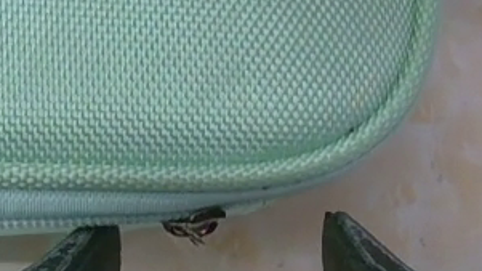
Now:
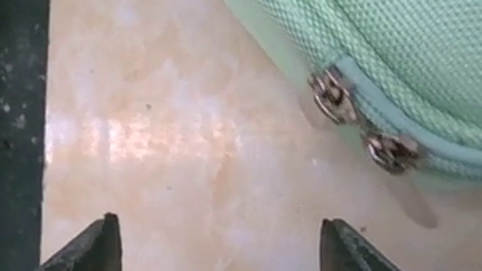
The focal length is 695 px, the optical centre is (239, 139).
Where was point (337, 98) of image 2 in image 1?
moved
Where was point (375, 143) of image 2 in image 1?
moved
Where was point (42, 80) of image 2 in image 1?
out of view
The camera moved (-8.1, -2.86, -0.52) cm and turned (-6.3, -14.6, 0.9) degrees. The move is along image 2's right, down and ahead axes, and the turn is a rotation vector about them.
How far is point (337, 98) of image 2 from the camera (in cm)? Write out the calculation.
Same point in image 1: it moved, so can't triangulate
Depth ≈ 14.6 cm
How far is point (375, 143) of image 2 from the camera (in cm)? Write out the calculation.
Same point in image 1: it moved, so can't triangulate
Depth ≈ 14.5 cm
